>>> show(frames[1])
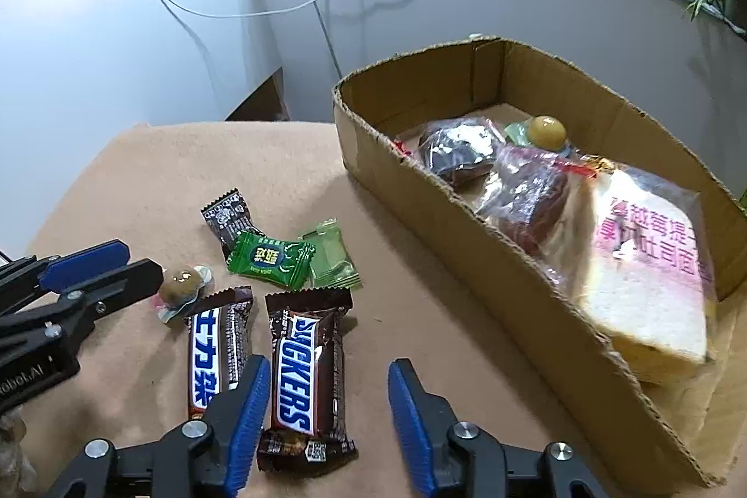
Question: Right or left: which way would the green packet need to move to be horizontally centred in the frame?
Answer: right

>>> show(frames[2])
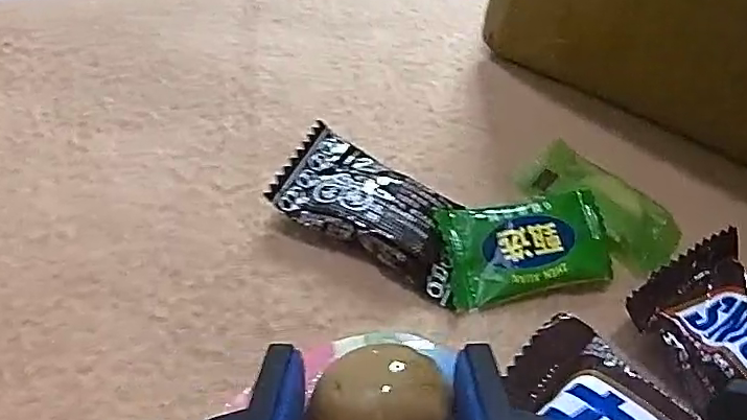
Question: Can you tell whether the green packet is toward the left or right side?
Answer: right

